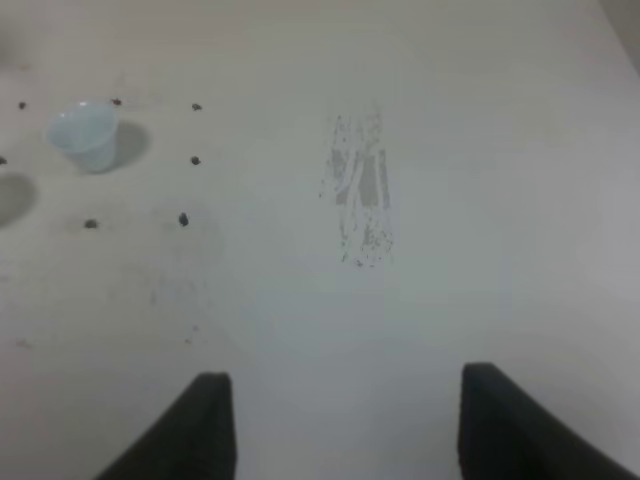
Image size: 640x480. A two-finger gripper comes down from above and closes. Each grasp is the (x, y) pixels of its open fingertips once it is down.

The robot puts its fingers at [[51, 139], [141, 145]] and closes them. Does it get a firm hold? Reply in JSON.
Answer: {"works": true}

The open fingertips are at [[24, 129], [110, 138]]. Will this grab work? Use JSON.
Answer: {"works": false, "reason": "finger_hits_object"}

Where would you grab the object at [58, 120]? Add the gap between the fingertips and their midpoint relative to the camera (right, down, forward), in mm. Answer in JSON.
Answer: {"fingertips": [[43, 168], [139, 135]], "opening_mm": 80, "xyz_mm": [-187, -77, 504]}

